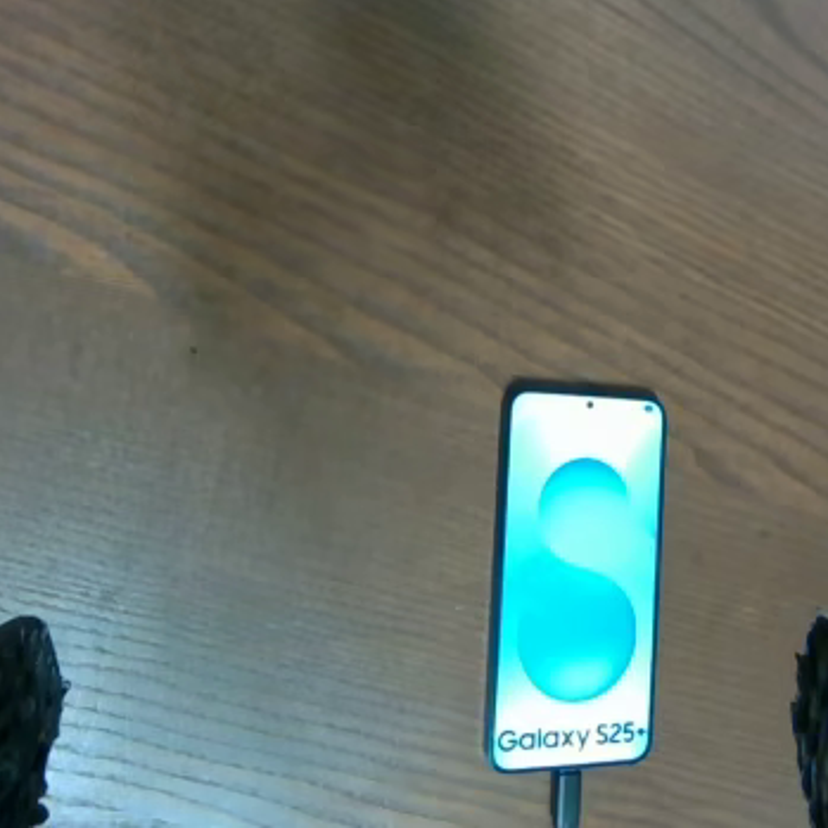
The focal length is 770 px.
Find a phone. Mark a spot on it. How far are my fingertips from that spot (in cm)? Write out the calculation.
Where the fingertips would meet: pixel (435, 675), depth ≈ 9.5 cm
Phone: pixel (582, 428), depth ≈ 32.4 cm
Forward = object depth − fingertip depth = 32.4 − 9.5 = 22.9 cm
Right of the fingertips ≈ 5.9 cm
Down from the fingertips ≈ -2.3 cm
Distance = √(forward² + right² + down²) = √(22.9² + 5.9² + (-2.3)²) = 23.8 cm
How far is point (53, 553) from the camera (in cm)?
26.9
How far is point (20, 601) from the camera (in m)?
0.265
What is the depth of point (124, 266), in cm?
28.0
